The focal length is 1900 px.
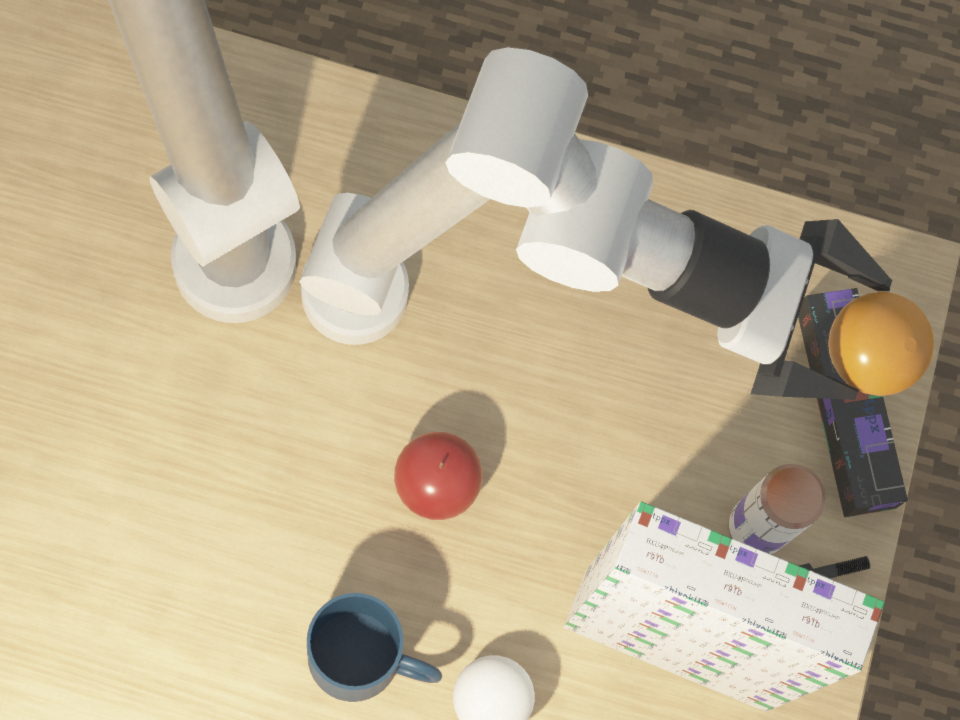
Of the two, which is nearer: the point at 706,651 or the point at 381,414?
the point at 706,651

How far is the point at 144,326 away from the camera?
1652mm

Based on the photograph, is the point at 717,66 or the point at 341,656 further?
the point at 717,66

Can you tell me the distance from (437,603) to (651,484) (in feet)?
0.699

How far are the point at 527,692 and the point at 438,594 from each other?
0.124m

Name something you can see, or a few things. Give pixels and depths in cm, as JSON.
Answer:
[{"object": "box", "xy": [721, 611], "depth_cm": 132.0}, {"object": "ball", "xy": [493, 690], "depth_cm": 152.4}]

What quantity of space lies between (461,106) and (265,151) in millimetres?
307

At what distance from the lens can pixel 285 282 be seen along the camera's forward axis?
163.9 cm

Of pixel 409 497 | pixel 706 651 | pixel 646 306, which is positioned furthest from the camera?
pixel 646 306

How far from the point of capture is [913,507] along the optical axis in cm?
259.4

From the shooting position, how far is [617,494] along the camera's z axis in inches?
64.74

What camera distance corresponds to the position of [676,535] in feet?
4.372

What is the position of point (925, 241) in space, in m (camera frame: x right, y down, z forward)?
(0.405, -0.108, 1.731)

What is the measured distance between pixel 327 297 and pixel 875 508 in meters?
0.502

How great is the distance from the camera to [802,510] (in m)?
1.515

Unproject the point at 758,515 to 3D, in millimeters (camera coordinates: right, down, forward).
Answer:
(225, 125, 1537)

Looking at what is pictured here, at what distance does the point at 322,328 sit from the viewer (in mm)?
1642

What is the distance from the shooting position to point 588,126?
2.710m
